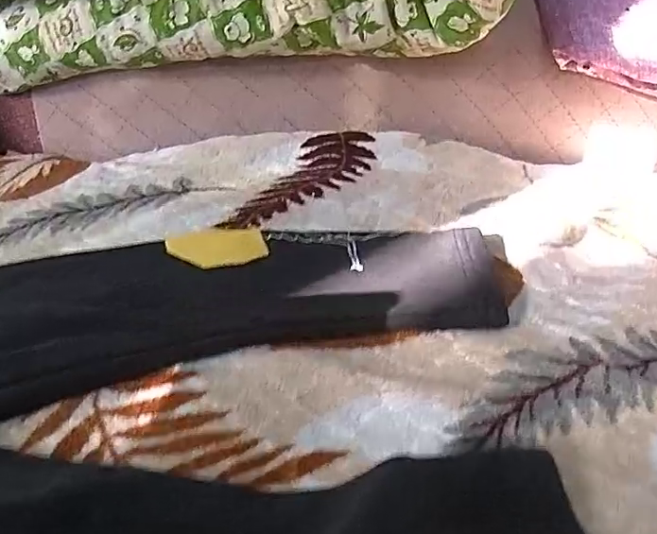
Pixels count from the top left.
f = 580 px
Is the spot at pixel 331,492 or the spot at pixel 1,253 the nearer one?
the spot at pixel 331,492
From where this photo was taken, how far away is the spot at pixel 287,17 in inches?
17.1 inches
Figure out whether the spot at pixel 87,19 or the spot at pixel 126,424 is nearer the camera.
the spot at pixel 126,424
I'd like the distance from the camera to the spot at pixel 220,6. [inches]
17.0 inches
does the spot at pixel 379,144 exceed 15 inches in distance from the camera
yes
